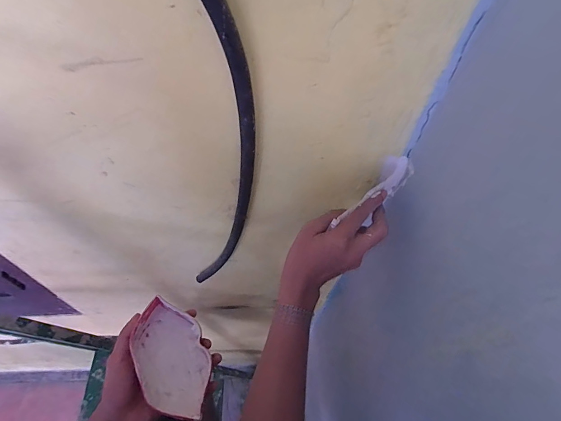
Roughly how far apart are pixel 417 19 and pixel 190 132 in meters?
0.245

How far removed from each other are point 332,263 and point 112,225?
357 millimetres

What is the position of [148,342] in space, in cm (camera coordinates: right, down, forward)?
(-17.9, 17.7, 44.5)

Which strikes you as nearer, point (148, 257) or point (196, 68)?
point (196, 68)

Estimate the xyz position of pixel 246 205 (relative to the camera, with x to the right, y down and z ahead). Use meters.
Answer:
(-0.051, -0.007, 0.494)

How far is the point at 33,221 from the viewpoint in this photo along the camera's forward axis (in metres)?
0.506

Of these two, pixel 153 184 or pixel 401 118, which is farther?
pixel 153 184

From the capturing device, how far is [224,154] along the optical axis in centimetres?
41.2

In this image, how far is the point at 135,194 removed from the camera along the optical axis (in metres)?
0.472

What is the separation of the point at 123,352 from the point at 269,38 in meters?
0.393

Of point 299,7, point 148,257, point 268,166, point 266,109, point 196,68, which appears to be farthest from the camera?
point 148,257

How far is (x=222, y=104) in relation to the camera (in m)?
0.349

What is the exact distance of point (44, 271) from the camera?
0.635 meters

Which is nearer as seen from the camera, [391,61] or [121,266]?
[391,61]

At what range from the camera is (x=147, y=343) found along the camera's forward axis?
0.444 meters

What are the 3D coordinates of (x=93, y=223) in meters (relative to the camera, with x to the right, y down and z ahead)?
(-0.296, 0.021, 0.521)

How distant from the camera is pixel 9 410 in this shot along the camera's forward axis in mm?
1341

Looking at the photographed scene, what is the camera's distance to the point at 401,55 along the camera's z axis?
324mm

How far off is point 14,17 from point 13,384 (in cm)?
168.9

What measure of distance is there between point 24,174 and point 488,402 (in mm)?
589

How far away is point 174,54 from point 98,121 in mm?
129

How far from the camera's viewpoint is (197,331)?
44.1 cm

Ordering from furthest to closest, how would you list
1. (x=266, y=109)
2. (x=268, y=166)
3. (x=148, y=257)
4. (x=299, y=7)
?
(x=148, y=257), (x=268, y=166), (x=266, y=109), (x=299, y=7)
